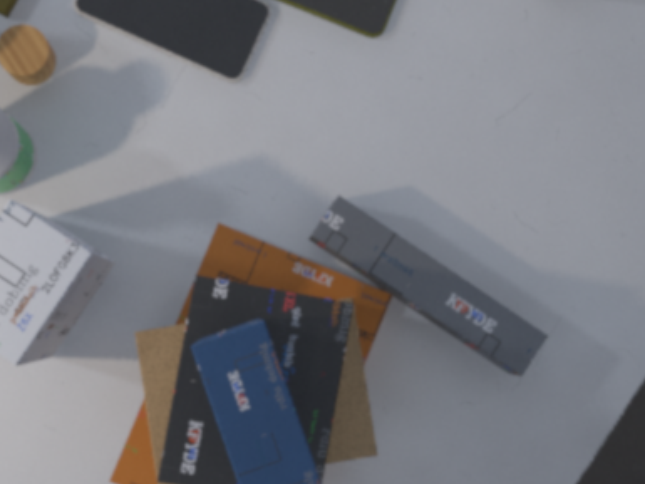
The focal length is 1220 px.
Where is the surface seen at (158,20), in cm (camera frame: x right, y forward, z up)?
(-12.8, 95.2, 17.2)

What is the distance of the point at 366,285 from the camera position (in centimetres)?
94.9

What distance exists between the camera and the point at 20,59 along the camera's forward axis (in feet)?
2.986

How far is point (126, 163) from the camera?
0.952 m

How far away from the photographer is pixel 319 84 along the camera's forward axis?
96.6cm

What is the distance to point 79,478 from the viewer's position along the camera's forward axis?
93.5 cm

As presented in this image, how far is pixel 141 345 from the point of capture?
83.7cm

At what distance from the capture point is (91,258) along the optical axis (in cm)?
80.3

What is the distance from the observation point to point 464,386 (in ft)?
3.152

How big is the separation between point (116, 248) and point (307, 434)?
23.8cm

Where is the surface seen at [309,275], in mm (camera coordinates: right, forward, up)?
(-10, 946, -26)

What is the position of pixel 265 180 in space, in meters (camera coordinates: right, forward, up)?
(-0.045, 0.959, 0.049)

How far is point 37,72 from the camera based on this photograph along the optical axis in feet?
3.004
